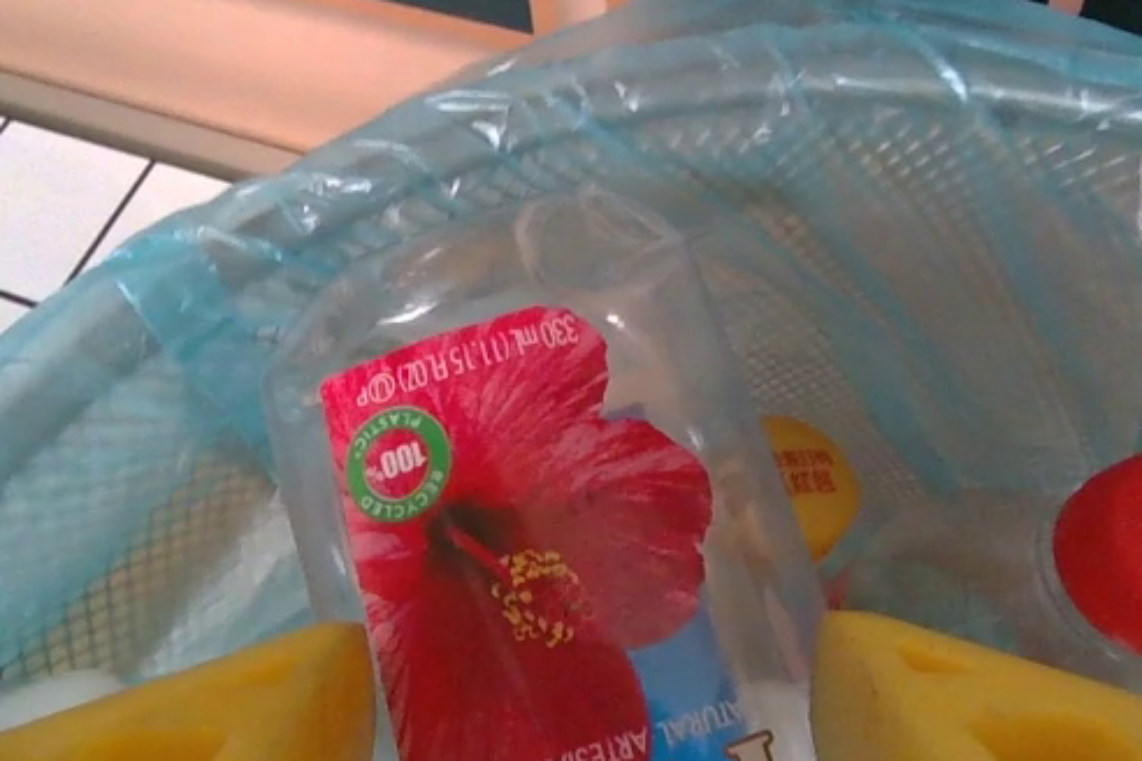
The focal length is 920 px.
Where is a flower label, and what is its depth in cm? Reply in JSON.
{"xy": [528, 530], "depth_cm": 9.6}
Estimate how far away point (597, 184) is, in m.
0.135
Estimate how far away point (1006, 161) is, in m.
0.131
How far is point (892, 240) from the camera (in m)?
0.147
